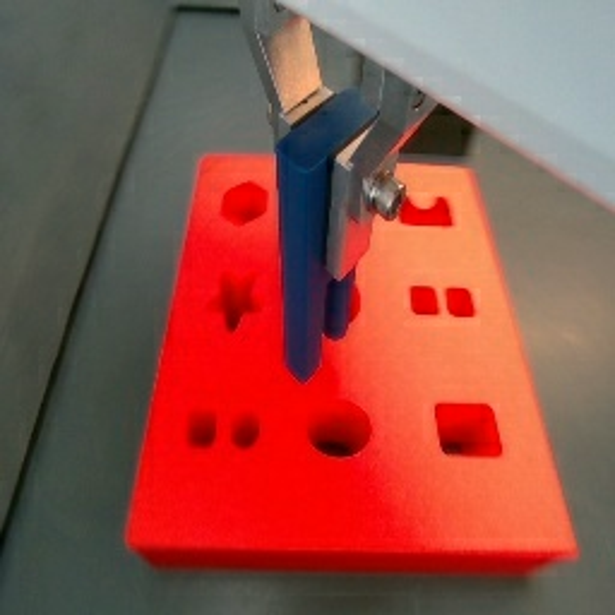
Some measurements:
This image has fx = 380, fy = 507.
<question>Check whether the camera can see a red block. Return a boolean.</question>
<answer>True</answer>
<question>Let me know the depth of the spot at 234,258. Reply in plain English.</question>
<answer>The distance between the lens and the spot at 234,258 is 26.8 centimetres.</answer>
